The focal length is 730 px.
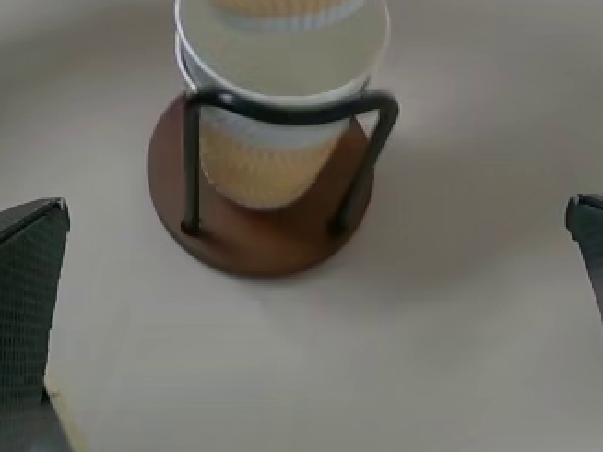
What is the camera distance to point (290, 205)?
1.077 feet

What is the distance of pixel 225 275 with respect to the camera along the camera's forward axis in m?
0.32

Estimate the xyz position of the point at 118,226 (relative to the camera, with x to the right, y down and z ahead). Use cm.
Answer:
(-8.0, 0.0, 31.7)

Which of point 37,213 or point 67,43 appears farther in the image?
point 67,43

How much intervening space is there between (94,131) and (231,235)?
0.272 feet

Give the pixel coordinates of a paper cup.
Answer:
(271, 166)

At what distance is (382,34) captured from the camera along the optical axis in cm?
23.1

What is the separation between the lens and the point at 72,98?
340 millimetres

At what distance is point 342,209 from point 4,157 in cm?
15.5

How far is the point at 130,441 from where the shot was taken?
286mm

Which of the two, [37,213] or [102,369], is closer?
[37,213]

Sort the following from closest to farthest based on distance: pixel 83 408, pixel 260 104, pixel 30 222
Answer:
pixel 30 222 < pixel 260 104 < pixel 83 408

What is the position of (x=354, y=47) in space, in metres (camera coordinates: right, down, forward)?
(0.016, -0.055, 0.223)

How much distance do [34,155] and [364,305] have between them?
16.3 cm

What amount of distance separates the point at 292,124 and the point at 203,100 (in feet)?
0.10

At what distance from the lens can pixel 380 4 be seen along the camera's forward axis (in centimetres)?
22.9

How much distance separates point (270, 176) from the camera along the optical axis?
28.9cm

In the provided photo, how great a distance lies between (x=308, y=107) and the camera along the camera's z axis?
0.749ft
